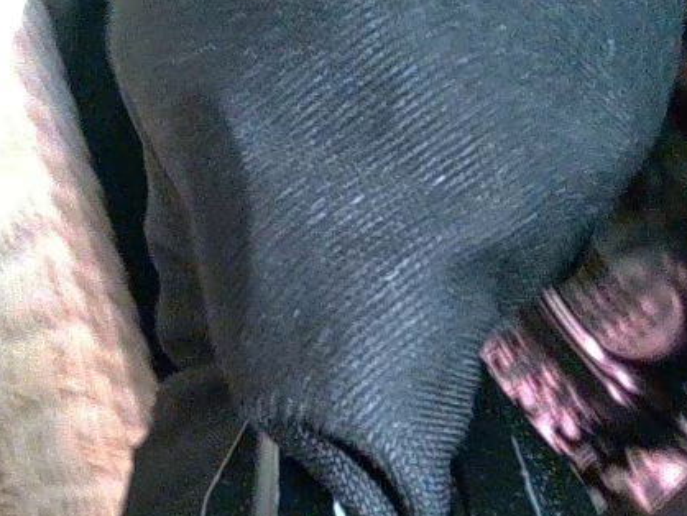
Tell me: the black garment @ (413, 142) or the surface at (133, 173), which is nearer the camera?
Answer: black garment @ (413, 142)
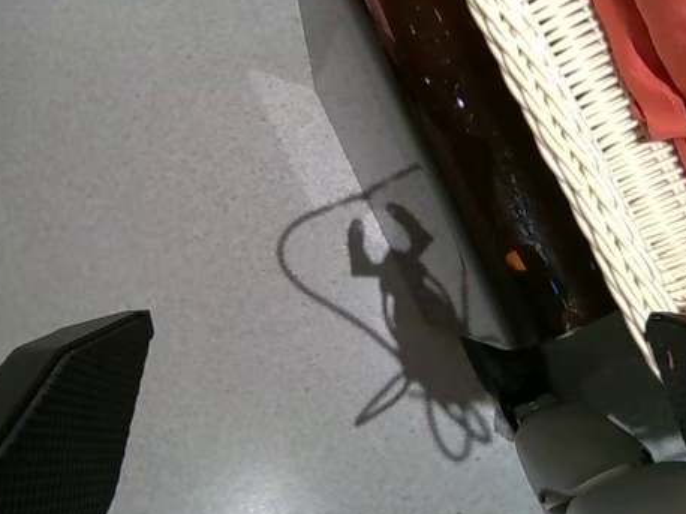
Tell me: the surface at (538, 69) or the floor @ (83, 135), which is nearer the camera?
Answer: surface at (538, 69)
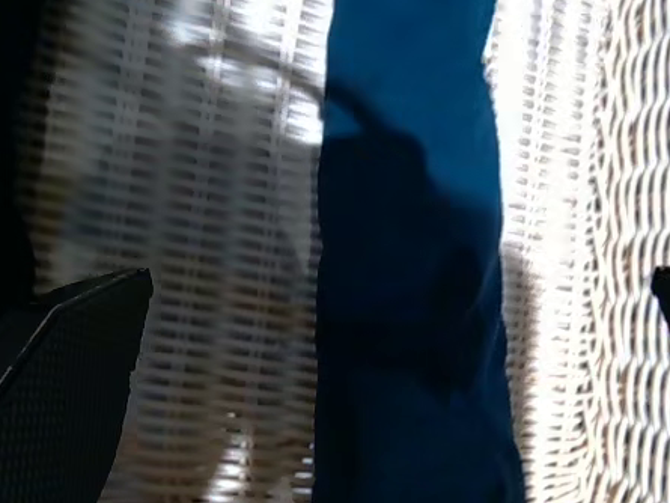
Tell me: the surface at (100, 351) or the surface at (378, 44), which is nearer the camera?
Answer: surface at (100, 351)
